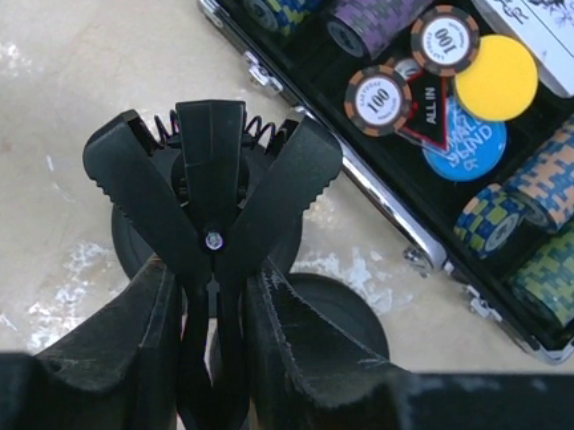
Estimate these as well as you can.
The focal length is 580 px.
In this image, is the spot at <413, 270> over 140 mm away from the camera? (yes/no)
Yes.

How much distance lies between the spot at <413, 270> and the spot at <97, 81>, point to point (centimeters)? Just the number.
21.5

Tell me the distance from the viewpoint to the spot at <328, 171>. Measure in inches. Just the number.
4.7

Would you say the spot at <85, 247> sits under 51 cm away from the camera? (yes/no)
Yes.

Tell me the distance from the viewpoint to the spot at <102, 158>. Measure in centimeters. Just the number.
11.2

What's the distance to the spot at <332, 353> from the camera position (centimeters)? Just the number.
8.3

